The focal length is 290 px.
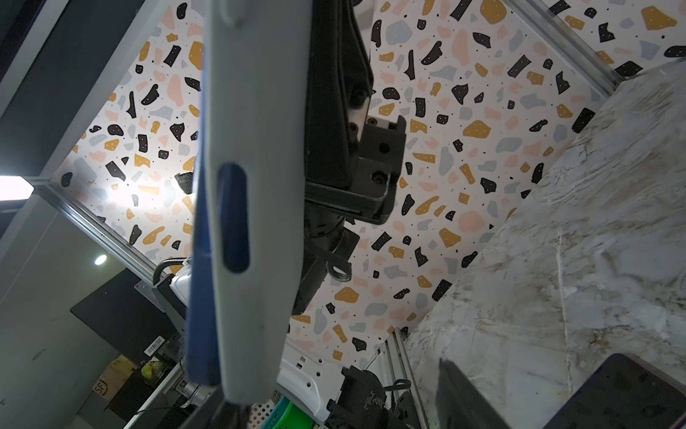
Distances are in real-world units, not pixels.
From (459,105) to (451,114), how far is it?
0.027 meters

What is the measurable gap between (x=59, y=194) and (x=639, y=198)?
116.4 cm

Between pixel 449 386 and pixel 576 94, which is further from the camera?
pixel 576 94

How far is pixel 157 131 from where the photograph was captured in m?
0.740

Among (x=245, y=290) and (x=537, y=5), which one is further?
(x=537, y=5)

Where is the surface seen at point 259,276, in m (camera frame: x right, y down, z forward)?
(-0.019, 0.013, 0.064)

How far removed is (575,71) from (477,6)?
0.267 metres

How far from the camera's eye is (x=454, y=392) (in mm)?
79

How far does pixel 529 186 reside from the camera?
0.693 meters

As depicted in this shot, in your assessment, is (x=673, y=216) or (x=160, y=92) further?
(x=160, y=92)

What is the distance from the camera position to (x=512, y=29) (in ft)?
2.167

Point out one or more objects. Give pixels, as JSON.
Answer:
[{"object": "phone case", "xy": [260, 92]}]

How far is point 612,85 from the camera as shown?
0.634 meters

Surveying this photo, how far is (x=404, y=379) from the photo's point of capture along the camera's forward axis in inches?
22.42

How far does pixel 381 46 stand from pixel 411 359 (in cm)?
67.2

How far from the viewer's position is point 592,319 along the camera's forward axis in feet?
1.106

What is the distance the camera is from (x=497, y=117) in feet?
2.246

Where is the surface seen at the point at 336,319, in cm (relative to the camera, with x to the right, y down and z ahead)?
(-1.9, 25.8, 75.6)
